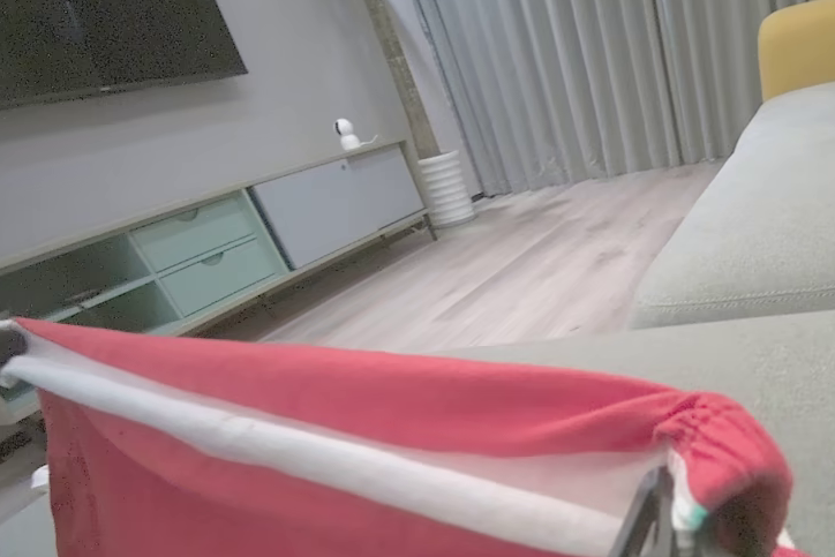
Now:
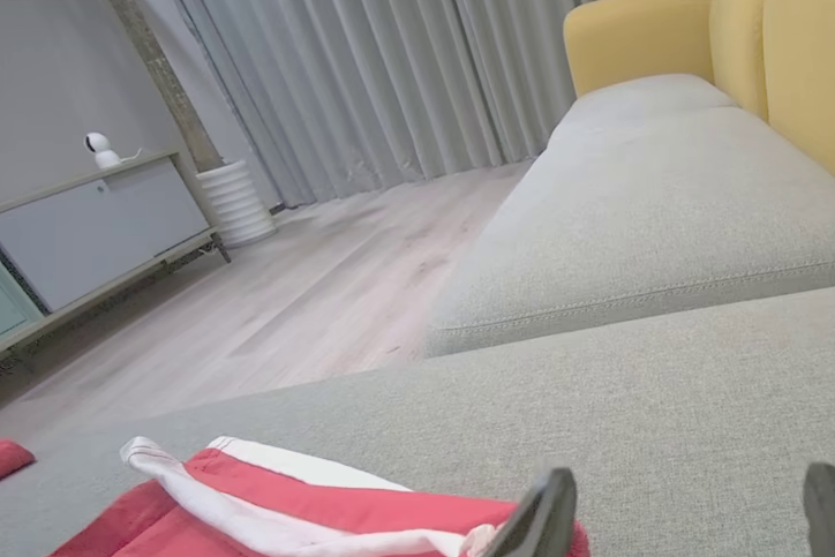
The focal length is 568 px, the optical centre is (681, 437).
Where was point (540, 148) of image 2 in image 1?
[721, 149]
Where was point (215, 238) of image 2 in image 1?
[426, 218]
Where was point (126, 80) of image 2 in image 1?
[370, 74]
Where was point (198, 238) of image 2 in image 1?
[413, 217]
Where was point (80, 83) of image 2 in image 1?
[334, 75]
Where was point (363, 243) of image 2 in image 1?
[550, 232]
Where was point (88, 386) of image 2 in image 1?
[317, 334]
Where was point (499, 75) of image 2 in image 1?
[688, 79]
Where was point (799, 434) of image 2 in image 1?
out of view
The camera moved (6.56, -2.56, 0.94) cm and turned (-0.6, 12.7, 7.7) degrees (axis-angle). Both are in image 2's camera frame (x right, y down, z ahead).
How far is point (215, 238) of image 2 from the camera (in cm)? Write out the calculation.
In image 1: (426, 218)
Lens distortion: too large to triangulate
Depth by eye: about 258.1 cm
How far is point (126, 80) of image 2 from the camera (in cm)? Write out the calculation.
In image 1: (370, 74)
Lens distortion: too large to triangulate
Depth by eye: about 250.1 cm
